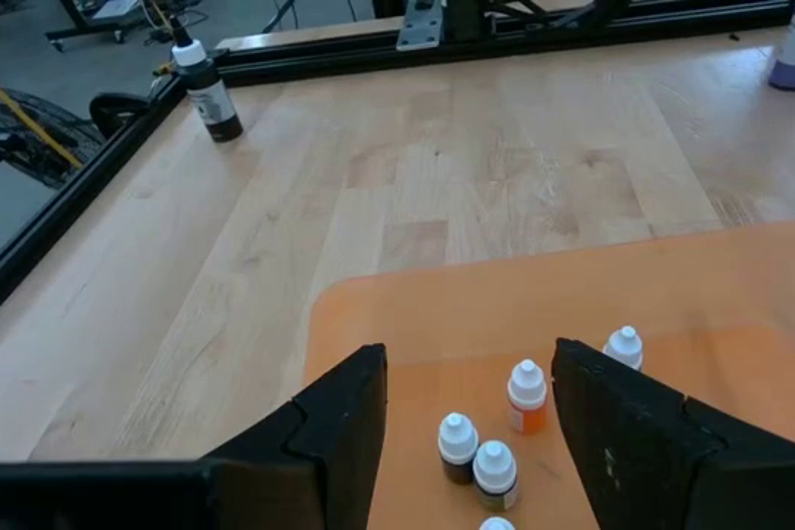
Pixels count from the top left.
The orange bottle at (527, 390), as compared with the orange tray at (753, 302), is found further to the left in the image.
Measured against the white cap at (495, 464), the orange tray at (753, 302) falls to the right in the image.
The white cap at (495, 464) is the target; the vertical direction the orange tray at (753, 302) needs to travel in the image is down.
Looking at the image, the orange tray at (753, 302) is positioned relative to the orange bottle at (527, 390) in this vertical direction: up.
